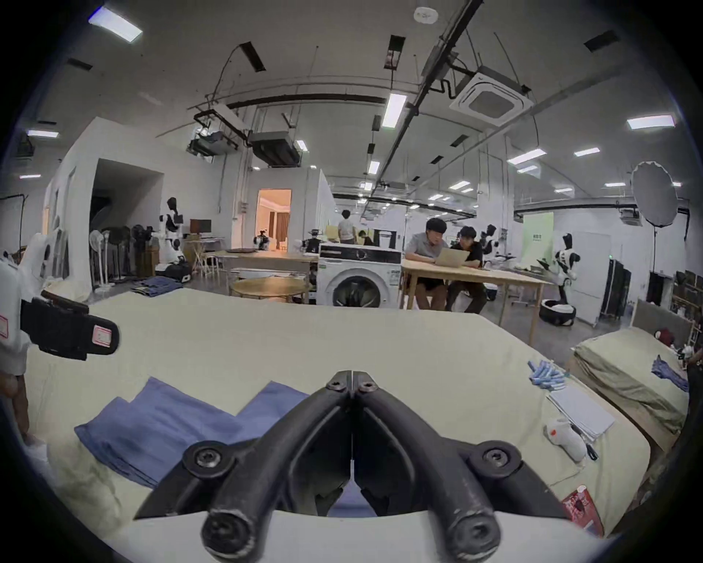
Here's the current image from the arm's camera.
| far object pixel (x=218, y=216) vs pixel (x=288, y=140) | pixel (x=218, y=216) |
| camera depth of pixel (x=357, y=183) | 7.85 meters |
| less depth (pixel (x=262, y=312) vs pixel (x=238, y=372)) | pixel (x=238, y=372) |
